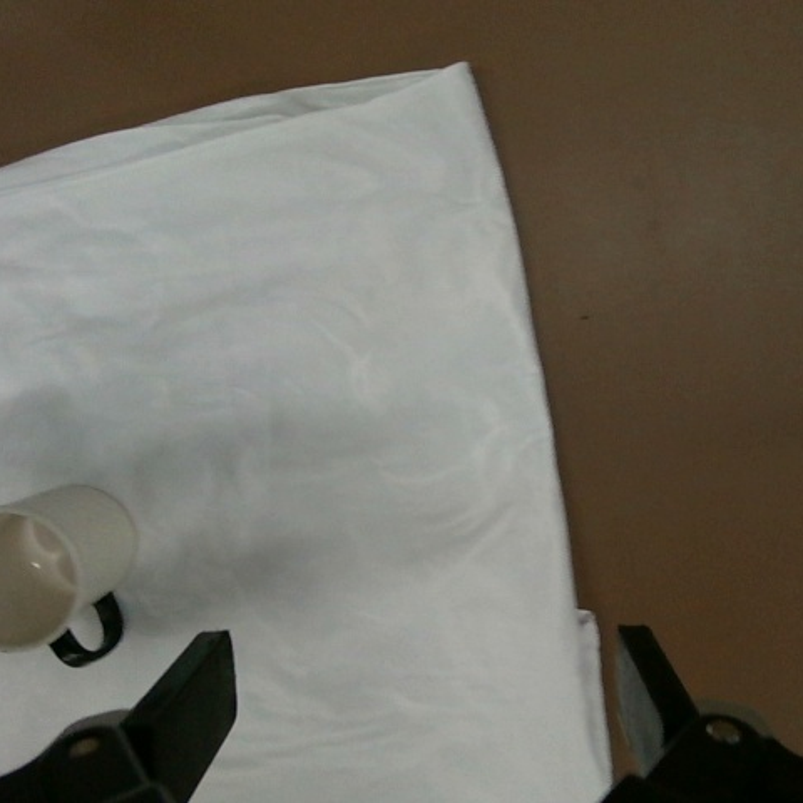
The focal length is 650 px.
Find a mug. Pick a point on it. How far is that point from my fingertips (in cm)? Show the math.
Where the fingertips would meet: at (426, 639), depth ~ 16.4 cm
Mug: at (24, 567), depth ~ 47.1 cm
Forward = object depth - fingertip depth = 47.1 - 16.4 = 30.7 cm
Right of the fingertips ~ -31.6 cm
Down from the fingertips ~ 6.1 cm
Distance = sqrt(forward**2 + right**2 + down**2) = sqrt(30.7**2 + (-31.6)**2 + 6.1**2) = 44.5 cm
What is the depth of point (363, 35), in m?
0.457
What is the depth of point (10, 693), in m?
0.499
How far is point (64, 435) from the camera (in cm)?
48.1
